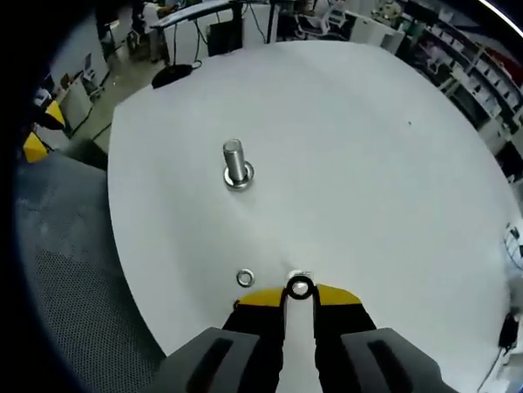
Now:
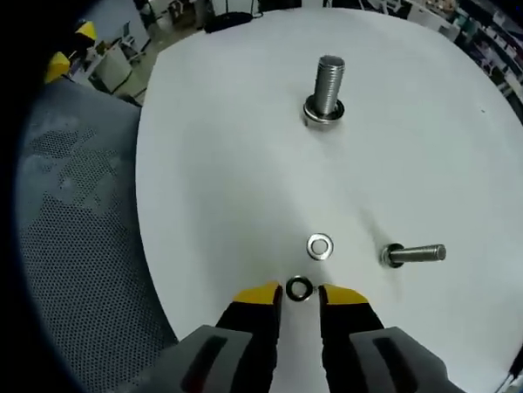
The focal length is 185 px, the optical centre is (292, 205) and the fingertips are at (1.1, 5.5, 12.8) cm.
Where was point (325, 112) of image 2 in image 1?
[239, 179]
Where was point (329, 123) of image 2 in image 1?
[243, 186]
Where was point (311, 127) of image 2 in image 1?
[232, 189]
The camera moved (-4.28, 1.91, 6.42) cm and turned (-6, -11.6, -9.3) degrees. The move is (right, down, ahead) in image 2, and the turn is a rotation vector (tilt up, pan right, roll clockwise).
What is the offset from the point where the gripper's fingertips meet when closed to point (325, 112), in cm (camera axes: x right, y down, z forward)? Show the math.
Match in image 1: (239, 179)
Lens distortion: too large to triangulate
Estimated depth ≈ 13.5 cm
Right of the camera ≈ 2.7 cm
Down from the camera ≈ -7.5 cm
From the fingertips = (right, down, depth) − fingertips = (2.7, -7.5, 13.5) − (1.1, 5.5, 12.8) = (1.6, -13.0, 0.7) cm
Between the fingers? no
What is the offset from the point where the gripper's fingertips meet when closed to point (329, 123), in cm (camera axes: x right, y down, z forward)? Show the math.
Match in image 1: (243, 186)
Lens distortion: too large to triangulate
Estimated depth ≈ 14.1 cm
Right of the camera ≈ 3.0 cm
Down from the camera ≈ -6.8 cm
From the fingertips = (right, down, depth) − fingertips = (3.0, -6.8, 14.1) − (1.1, 5.5, 12.8) = (1.9, -12.3, 1.3) cm
Between the fingers? no
